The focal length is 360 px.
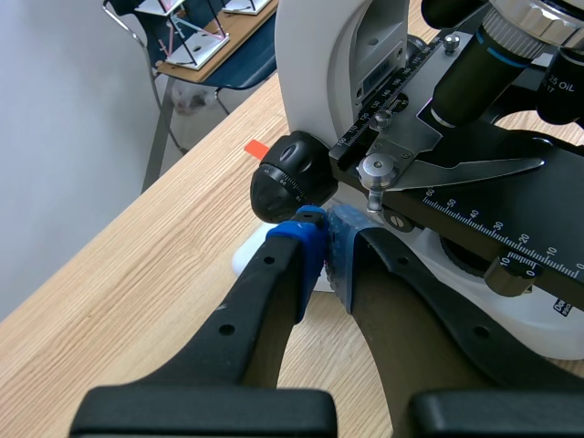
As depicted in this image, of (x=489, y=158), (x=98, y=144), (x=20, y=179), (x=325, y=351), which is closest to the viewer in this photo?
(x=489, y=158)

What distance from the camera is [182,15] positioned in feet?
3.944

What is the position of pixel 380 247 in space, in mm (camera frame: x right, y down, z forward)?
(23, 6, 96)

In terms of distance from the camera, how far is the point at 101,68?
1278 mm

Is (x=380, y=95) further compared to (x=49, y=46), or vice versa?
(x=49, y=46)

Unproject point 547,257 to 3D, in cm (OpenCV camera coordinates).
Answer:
(9.1, 1.2, 12.8)

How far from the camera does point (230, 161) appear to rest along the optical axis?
450mm

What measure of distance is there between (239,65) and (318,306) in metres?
0.937

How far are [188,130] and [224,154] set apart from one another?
4.008ft

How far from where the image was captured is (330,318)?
32.4 cm

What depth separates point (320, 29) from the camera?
15.9 centimetres

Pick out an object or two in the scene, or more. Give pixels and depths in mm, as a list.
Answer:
- microscope (329, 54): 165 mm

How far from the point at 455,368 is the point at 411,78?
0.531ft

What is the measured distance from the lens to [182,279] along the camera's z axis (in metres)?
0.379

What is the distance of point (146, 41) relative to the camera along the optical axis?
1.194 meters

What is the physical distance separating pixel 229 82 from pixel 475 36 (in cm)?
100.1

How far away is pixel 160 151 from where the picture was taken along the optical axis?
1.532 m

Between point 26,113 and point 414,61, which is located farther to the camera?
point 26,113
